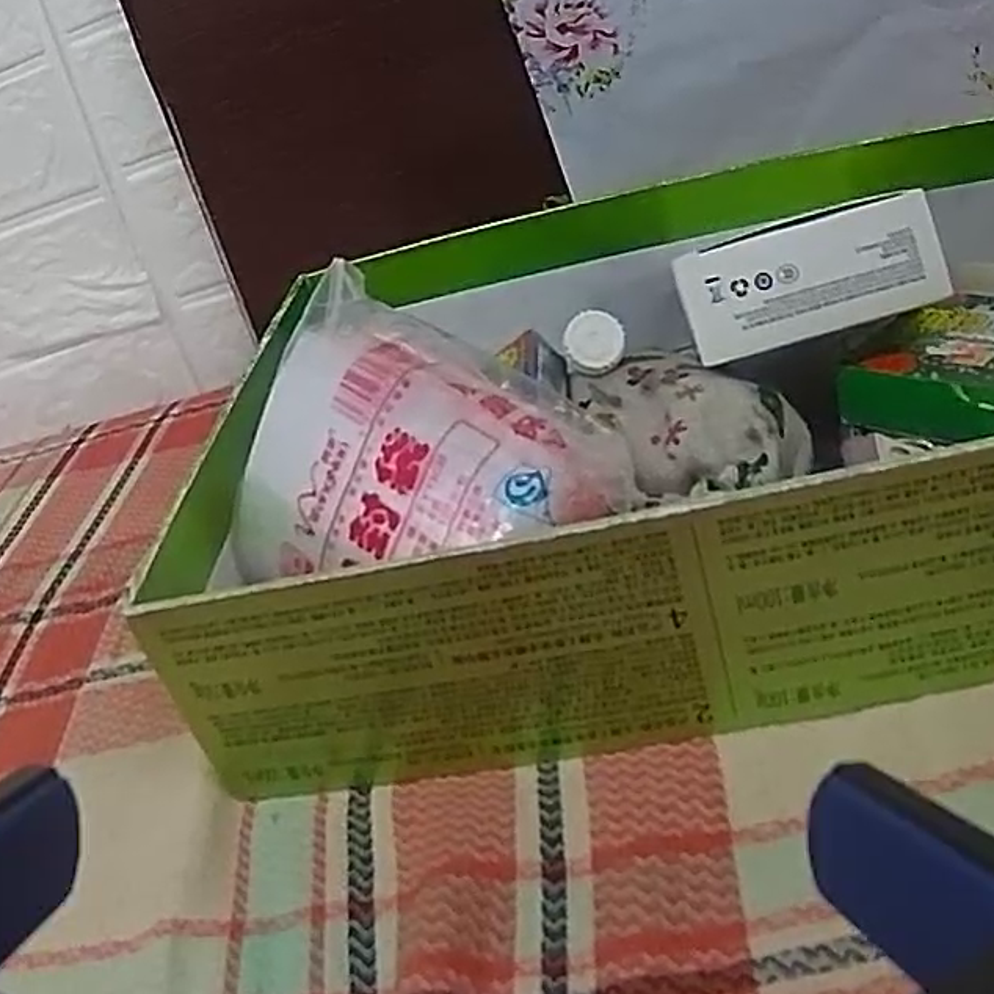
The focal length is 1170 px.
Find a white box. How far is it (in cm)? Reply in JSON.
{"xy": [850, 264], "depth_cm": 30.0}
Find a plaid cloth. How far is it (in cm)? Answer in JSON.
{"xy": [605, 922], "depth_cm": 23.5}
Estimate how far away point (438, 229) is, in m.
0.541
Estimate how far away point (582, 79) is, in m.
0.497
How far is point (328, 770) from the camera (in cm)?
29.5
